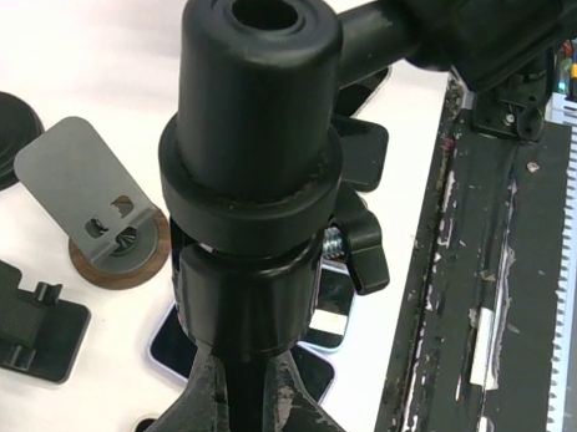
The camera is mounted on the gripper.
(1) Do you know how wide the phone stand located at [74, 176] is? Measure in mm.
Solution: I'd estimate 66 mm.
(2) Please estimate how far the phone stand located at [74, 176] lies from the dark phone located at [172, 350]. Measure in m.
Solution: It comes to 0.158 m.
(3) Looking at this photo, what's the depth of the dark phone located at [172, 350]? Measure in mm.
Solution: About 448 mm from the camera.
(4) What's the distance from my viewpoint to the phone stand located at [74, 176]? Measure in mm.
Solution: About 408 mm.
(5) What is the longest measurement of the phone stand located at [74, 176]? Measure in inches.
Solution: About 5.8 in, I think.
